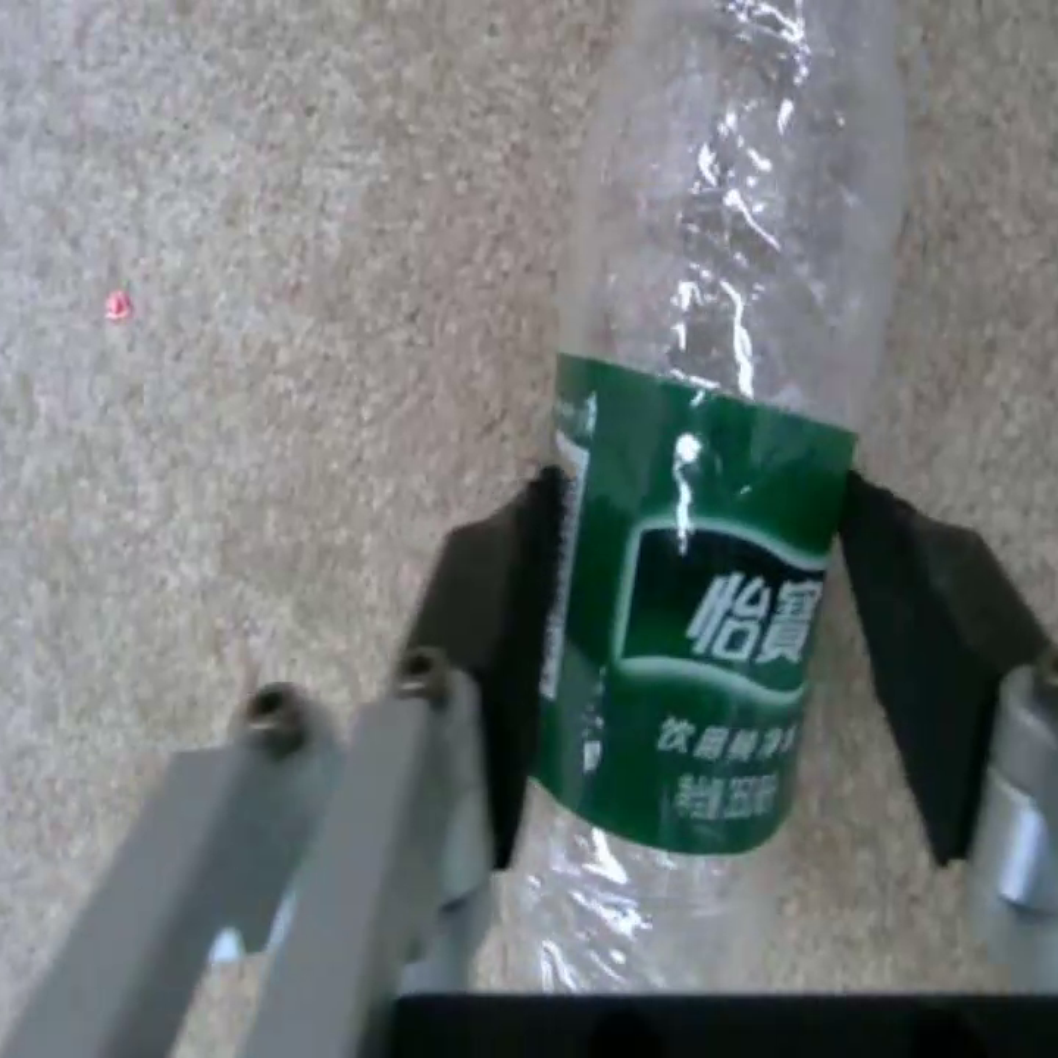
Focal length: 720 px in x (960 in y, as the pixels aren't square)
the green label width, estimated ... 4 centimetres
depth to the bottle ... 11 centimetres
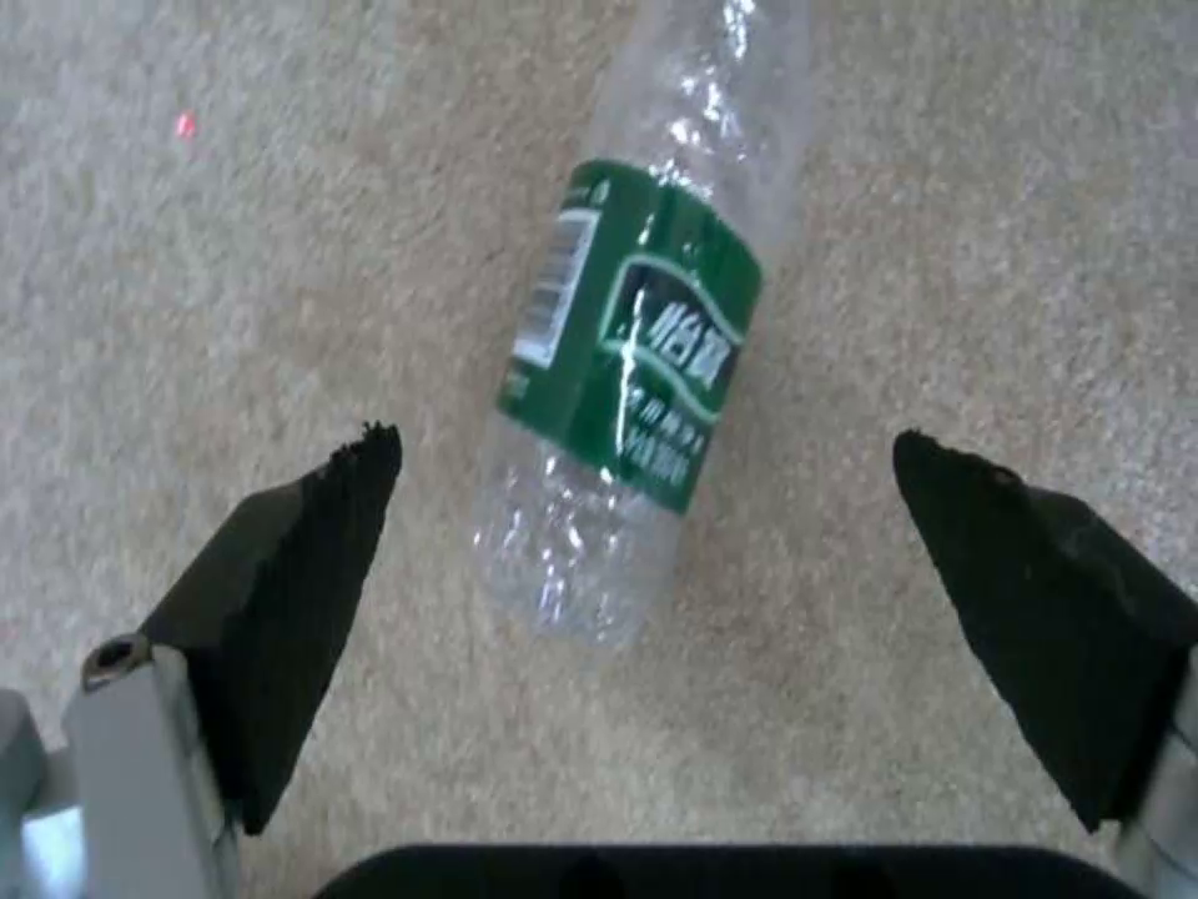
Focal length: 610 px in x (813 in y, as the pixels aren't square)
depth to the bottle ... 15 centimetres
